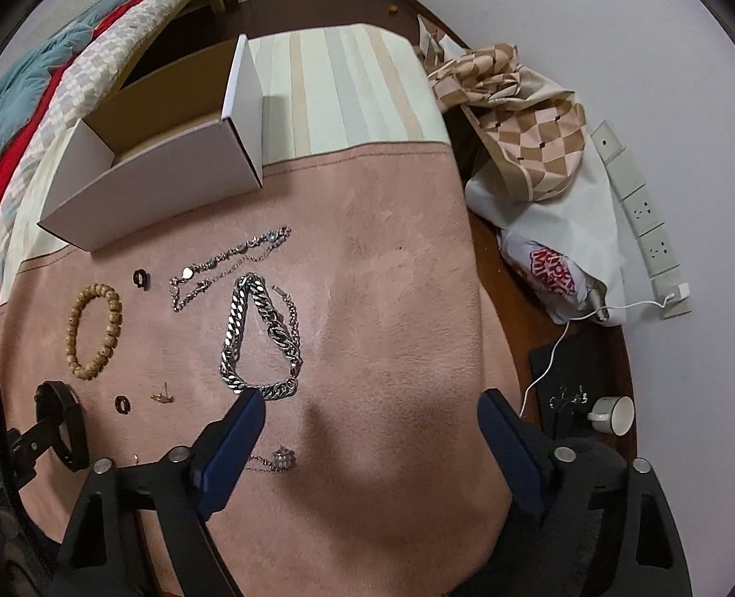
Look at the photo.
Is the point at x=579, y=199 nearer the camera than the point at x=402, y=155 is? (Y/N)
N
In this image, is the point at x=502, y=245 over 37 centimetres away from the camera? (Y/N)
Y
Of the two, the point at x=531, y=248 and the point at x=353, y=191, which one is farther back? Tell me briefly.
The point at x=531, y=248, I'd say.
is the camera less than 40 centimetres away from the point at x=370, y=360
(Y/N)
Y
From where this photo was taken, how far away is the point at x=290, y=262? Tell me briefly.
Its depth is about 17.8 centimetres.
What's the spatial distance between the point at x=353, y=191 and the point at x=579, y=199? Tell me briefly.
Somewhere around 56.6 centimetres.
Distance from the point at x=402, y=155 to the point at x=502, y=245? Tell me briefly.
It comes to 49.0 centimetres.
